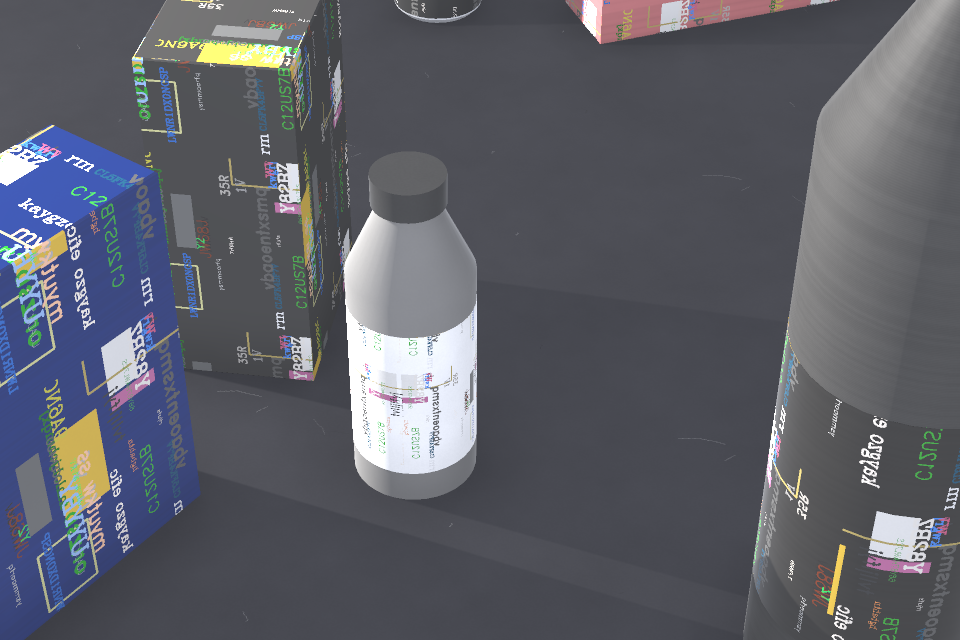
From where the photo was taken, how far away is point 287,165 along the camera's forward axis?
728mm

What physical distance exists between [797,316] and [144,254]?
9.56 inches

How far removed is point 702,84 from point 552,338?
0.811 ft

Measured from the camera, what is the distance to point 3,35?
1046 mm

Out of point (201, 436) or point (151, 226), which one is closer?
point (151, 226)

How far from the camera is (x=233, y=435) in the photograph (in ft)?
2.537

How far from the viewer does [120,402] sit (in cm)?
67.4

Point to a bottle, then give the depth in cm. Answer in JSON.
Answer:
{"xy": [412, 334], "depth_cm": 68.6}

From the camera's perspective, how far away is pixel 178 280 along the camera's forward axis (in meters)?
0.775

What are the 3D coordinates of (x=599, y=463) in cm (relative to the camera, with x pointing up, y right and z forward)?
(-6.2, 5.2, 76.0)

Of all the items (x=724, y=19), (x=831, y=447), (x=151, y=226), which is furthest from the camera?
(x=724, y=19)

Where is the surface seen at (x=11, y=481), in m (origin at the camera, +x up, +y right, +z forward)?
(-0.059, -0.170, 0.639)

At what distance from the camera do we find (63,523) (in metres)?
0.673

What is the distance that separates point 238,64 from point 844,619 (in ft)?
1.038

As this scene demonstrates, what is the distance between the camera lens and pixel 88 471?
2.211ft

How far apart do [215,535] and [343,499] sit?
0.056m

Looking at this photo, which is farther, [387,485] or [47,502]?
[387,485]

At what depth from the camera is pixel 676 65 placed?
1.022 metres
